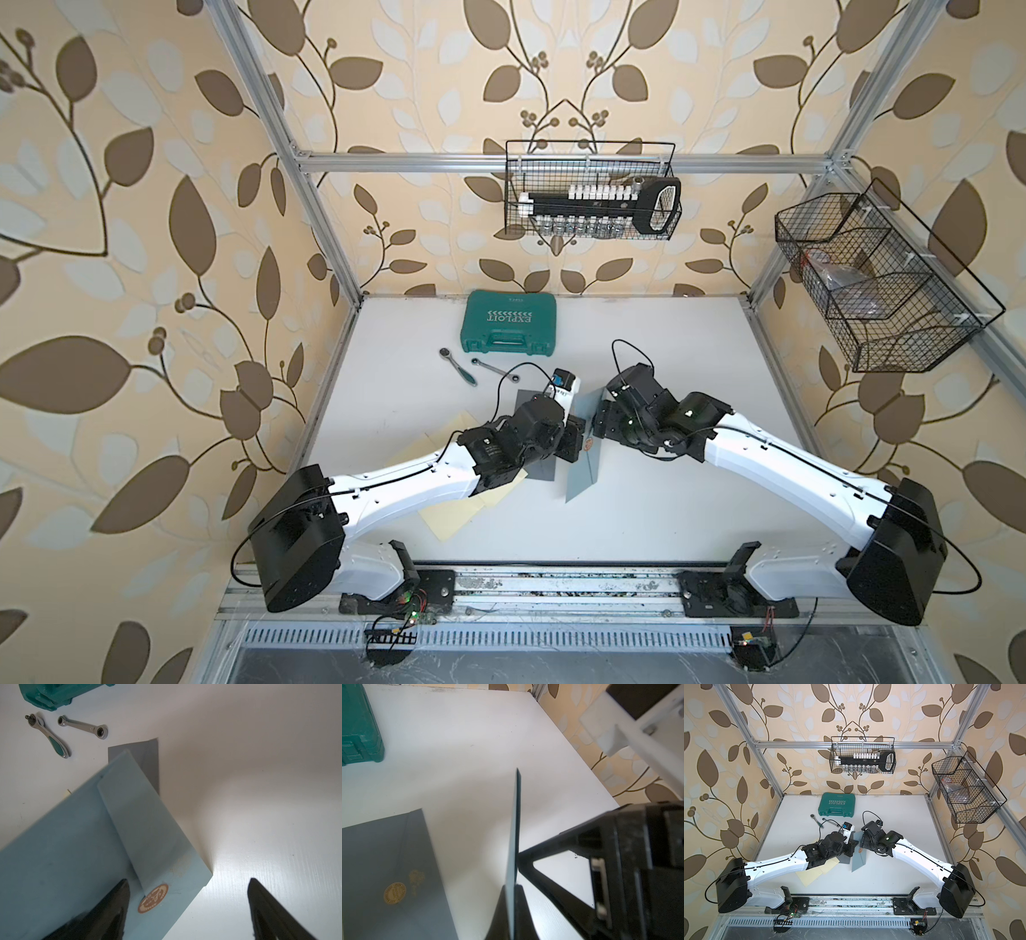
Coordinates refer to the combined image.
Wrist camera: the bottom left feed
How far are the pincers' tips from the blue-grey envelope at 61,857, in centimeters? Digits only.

7.1

